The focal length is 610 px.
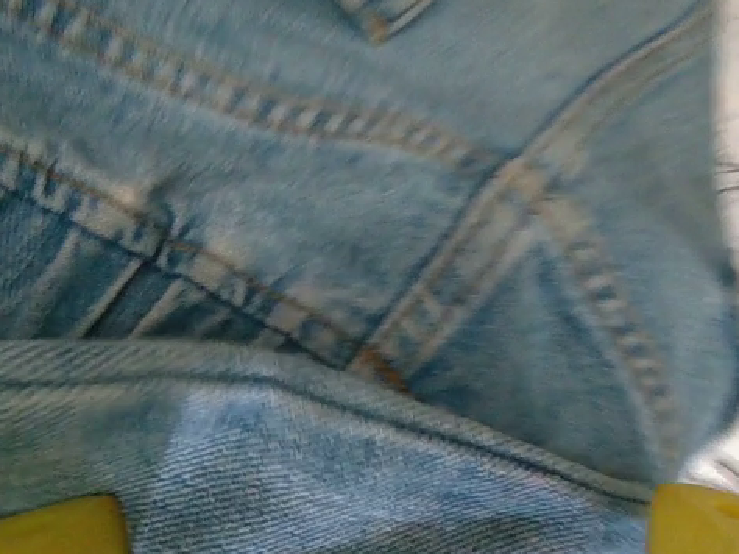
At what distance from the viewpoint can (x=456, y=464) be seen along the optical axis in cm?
10.5

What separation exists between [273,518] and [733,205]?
18.8 centimetres

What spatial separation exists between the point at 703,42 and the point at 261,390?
19.5 cm

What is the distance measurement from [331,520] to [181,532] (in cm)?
2.4

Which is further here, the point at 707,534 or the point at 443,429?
the point at 443,429

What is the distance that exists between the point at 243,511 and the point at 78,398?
30 mm

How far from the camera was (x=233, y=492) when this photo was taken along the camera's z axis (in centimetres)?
9.3

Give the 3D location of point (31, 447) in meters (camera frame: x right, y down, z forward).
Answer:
(-0.049, 0.025, 0.087)

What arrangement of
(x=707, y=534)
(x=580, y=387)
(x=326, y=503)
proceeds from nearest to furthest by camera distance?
(x=707, y=534)
(x=326, y=503)
(x=580, y=387)

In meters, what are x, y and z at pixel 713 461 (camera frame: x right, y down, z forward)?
(0.113, 0.060, 0.195)

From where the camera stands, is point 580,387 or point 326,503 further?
point 580,387

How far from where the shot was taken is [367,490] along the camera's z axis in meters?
0.101

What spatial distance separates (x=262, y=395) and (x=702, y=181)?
0.168 metres

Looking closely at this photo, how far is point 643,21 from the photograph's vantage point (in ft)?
0.650

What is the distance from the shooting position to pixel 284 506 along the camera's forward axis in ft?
0.314

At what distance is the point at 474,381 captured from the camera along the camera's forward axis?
0.135 meters

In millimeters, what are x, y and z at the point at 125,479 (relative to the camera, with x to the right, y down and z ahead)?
(-37, 30, 90)

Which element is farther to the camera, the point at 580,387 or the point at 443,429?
the point at 580,387

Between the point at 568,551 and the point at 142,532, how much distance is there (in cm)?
7.5

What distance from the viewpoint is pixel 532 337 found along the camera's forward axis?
13.8 centimetres

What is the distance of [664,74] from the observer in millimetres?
198

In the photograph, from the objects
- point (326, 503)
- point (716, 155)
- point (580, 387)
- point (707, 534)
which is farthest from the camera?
point (716, 155)

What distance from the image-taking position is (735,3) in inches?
8.42
